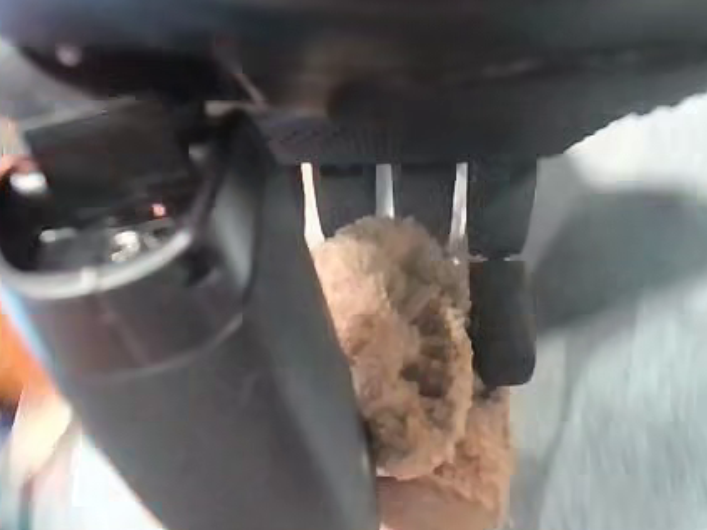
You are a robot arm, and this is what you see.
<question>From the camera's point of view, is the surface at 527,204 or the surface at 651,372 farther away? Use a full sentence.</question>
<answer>As for the surface at 651,372 and the surface at 527,204, the farther away is the surface at 651,372.</answer>
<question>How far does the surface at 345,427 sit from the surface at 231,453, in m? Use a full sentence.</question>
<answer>Between the surface at 231,453 and the surface at 345,427, the distance is 0.020 m.</answer>
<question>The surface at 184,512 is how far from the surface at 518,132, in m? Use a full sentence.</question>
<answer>The estimated distance from the surface at 184,512 to the surface at 518,132 is 0.071 m.</answer>
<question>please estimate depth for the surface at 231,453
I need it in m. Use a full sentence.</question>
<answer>The depth of the surface at 231,453 is 0.067 m.</answer>
